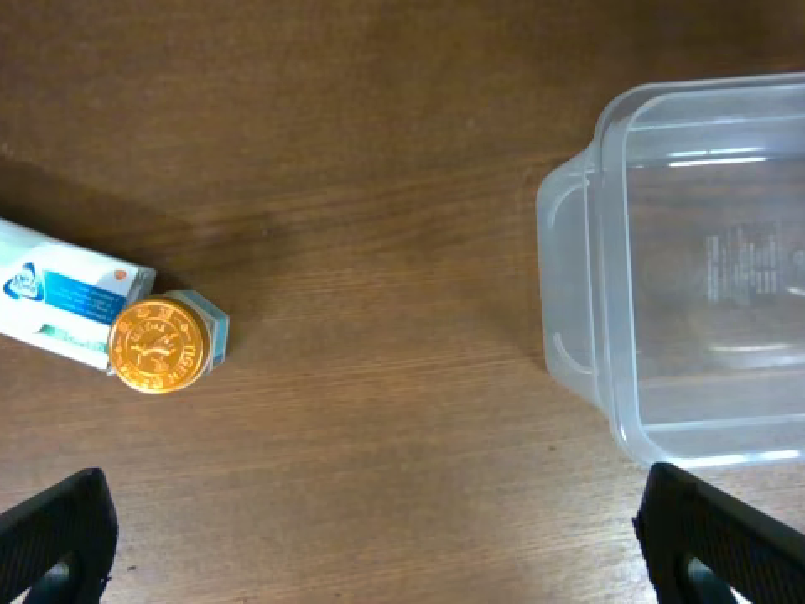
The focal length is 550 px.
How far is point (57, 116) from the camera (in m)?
0.26
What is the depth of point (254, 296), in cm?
27.2
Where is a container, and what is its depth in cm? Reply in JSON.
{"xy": [728, 210], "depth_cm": 28.6}
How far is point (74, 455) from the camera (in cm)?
26.9
